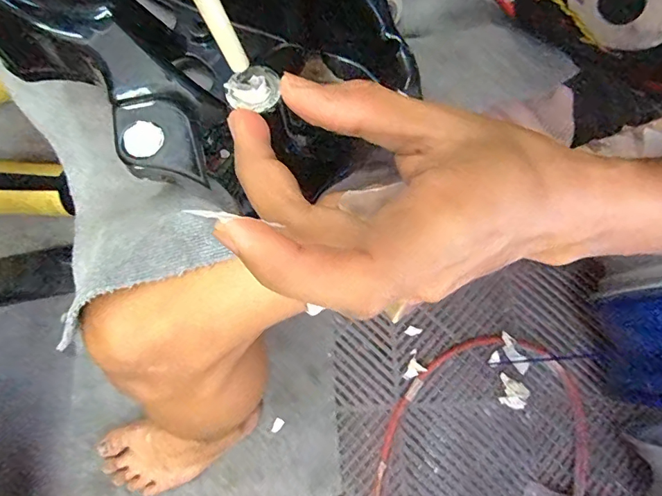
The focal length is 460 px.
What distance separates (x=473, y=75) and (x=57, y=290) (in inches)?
27.58

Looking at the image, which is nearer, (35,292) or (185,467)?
(185,467)

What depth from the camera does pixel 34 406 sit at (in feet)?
2.31

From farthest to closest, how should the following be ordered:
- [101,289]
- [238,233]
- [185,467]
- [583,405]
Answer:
[583,405] → [185,467] → [101,289] → [238,233]

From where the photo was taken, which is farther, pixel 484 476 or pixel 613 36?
pixel 484 476

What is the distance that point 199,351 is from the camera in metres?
0.28

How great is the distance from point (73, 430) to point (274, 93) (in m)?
0.72

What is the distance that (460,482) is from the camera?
2.266ft

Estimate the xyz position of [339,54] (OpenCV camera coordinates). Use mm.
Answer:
(5, -131, 314)

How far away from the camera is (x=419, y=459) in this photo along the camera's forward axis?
0.70 meters

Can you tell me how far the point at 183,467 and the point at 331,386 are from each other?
9.31 inches

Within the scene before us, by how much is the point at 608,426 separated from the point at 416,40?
661 millimetres

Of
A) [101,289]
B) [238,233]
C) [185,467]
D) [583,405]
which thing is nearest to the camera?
[238,233]

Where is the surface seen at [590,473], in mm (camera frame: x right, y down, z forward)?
(376, 328, 684)

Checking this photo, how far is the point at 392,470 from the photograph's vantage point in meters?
0.69

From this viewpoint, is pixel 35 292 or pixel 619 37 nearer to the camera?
pixel 619 37

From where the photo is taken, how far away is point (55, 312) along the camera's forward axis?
72.9 cm

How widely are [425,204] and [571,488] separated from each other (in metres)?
0.71

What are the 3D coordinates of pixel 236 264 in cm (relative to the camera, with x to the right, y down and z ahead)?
(-5.5, 1.0, 26.7)

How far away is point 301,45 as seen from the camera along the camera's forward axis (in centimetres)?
30.7

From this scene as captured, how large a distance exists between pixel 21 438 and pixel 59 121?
22.09 inches

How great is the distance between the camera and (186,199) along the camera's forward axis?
0.27 meters

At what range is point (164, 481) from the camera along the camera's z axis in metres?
0.65
